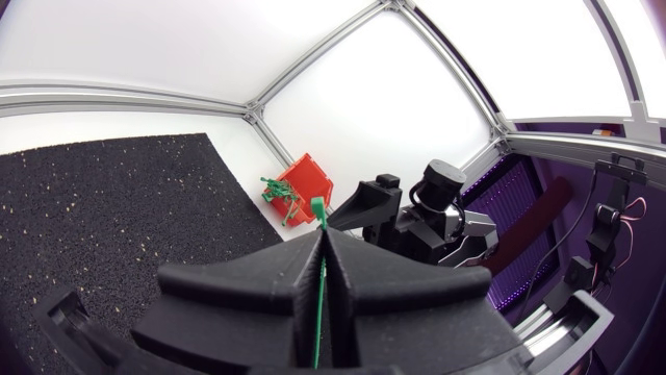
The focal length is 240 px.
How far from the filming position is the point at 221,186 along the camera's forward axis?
1.570 feet

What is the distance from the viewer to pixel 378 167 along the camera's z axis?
872 mm

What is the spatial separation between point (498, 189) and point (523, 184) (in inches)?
16.61

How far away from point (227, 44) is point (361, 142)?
0.574 m

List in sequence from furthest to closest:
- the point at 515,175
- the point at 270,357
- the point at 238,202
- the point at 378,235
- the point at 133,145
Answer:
1. the point at 515,175
2. the point at 238,202
3. the point at 133,145
4. the point at 378,235
5. the point at 270,357

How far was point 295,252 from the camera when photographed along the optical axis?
0.230 feet

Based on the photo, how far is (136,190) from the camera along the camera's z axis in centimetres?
28.0

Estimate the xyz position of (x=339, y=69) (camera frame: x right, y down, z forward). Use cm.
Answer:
(6.3, -38.1, 83.6)

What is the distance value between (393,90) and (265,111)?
507 millimetres

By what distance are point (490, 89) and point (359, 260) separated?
893 millimetres

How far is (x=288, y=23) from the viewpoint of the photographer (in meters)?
0.589

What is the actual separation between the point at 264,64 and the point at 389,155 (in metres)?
0.553

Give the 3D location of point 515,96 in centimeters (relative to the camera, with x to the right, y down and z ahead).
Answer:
(61.8, -23.6, 54.4)

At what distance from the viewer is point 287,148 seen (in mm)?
921

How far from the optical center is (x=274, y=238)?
1.719 feet

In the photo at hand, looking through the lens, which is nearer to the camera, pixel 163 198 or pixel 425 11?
pixel 163 198

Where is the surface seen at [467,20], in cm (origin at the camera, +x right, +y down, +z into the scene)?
(44.3, -45.9, 51.5)

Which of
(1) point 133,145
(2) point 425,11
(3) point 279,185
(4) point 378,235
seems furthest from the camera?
(2) point 425,11

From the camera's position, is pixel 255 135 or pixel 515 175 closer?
pixel 255 135

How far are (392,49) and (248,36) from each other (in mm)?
541

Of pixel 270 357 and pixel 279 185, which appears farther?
pixel 279 185

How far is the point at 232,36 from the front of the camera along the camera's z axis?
0.488m

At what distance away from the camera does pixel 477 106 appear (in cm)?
76.2
